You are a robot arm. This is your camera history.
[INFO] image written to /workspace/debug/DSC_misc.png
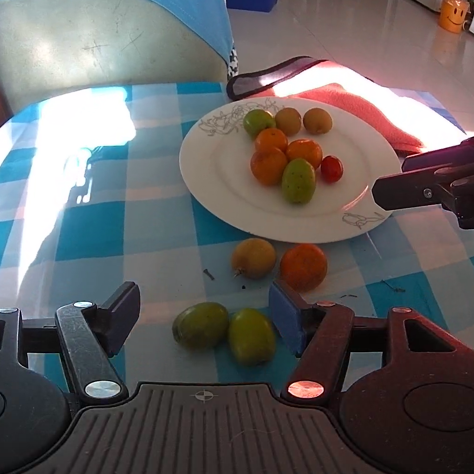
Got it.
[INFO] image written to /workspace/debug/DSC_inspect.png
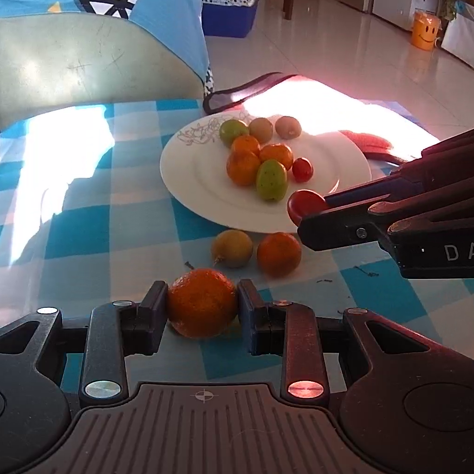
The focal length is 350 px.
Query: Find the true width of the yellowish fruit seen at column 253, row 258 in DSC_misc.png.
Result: 2.9 centimeters
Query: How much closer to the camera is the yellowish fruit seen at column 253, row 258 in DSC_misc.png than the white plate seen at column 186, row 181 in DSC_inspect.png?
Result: 8.7 centimeters
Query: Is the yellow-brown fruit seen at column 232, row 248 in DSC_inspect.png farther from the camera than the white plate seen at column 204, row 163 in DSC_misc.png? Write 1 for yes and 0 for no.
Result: 0
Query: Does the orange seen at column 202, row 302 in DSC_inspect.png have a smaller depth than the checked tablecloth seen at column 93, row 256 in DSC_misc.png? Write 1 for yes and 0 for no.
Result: 1
